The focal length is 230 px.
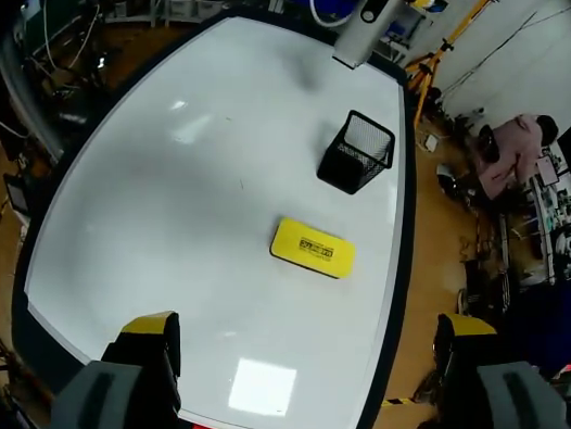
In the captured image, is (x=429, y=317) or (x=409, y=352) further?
(x=429, y=317)

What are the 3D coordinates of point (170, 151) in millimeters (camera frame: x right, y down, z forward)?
(-180, -97, 316)

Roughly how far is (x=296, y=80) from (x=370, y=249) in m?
0.374

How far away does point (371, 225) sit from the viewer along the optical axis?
35.1cm

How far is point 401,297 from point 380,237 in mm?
106

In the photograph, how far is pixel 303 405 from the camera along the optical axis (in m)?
0.231

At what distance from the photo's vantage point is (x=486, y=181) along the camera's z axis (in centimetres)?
109.0

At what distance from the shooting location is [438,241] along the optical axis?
4.540 feet

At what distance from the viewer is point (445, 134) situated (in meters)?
1.926

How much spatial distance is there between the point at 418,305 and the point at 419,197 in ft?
2.595

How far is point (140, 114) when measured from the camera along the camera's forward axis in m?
0.325

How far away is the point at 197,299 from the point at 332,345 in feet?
0.622

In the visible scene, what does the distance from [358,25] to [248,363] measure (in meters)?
0.444

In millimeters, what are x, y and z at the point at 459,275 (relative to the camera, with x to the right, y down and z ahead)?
(1321, 468, 1334)

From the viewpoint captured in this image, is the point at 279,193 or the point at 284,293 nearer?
the point at 284,293

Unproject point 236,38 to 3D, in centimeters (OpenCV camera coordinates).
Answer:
(-14.1, -45.3, 45.5)

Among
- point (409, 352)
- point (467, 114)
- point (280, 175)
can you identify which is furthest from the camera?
point (467, 114)

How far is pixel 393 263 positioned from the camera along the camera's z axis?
0.336m

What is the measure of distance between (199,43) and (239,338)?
620mm

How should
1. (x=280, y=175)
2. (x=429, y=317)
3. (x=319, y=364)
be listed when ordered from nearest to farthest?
(x=319, y=364)
(x=280, y=175)
(x=429, y=317)

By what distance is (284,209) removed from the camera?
326 millimetres

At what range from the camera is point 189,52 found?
40.5cm

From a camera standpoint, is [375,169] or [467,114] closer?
[375,169]
